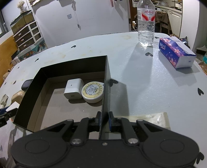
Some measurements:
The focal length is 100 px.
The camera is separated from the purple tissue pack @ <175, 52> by 205 millimeters.
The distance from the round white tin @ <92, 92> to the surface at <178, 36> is 1978 millimeters.
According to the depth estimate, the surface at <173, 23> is 1190 millimeters from the camera.
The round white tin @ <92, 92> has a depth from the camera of 204 millimeters.
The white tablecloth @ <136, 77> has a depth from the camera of 236 millimeters.
